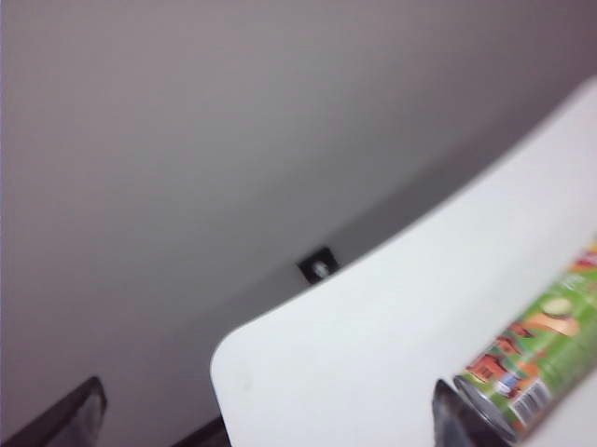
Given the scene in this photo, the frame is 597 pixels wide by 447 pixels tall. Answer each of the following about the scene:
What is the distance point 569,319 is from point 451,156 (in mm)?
742

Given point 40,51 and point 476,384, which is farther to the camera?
point 40,51

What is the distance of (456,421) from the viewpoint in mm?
81

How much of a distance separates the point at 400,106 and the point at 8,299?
0.830 meters

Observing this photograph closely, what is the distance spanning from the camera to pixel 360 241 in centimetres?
106.4

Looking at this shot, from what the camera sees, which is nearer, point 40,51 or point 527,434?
point 527,434

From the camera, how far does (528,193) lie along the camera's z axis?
0.539 m

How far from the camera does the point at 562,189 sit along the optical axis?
523mm

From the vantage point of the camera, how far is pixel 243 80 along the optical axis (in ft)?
2.372

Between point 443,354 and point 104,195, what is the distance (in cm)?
59.2

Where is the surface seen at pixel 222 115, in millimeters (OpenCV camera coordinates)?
(-147, -191, 742)

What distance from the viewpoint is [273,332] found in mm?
547

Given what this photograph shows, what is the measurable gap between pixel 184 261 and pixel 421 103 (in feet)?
1.974

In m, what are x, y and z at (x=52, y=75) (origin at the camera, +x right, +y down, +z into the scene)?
(-0.358, -0.210, 0.600)

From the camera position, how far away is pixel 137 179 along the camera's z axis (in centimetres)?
73.6

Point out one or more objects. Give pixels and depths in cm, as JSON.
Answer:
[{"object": "small black fitting", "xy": [317, 267], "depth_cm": 104.1}]

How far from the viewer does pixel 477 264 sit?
49.9 cm

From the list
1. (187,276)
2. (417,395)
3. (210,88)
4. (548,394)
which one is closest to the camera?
(548,394)
